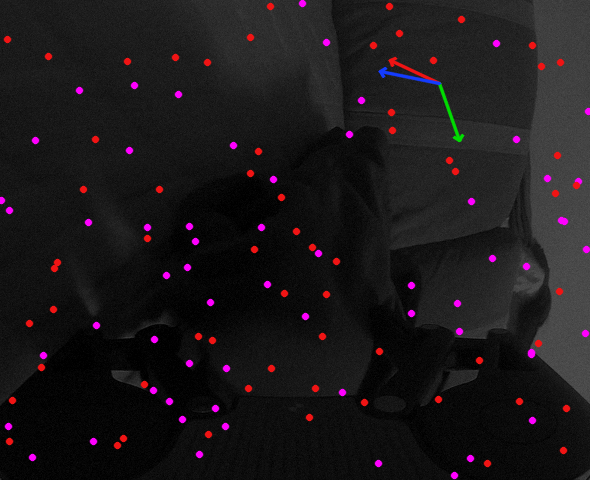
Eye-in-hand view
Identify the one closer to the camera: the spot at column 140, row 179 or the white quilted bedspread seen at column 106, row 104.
Closer: the white quilted bedspread seen at column 106, row 104
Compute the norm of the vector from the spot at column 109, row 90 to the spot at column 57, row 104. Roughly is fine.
Somewhere around 1 inch.
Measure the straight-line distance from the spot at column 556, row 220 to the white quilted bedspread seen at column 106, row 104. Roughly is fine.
Looks like 37 inches.
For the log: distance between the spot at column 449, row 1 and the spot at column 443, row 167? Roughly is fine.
roughly 9 inches
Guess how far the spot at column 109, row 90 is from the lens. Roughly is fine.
Roughly 3 inches from the viewpoint.
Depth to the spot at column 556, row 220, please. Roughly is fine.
That's 25 inches.
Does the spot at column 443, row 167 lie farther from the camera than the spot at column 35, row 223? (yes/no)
yes
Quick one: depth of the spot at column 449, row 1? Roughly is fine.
Looks like 10 inches.
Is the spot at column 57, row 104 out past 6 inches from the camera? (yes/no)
no
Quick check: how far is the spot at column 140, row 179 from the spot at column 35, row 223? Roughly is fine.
About 2 inches apart.
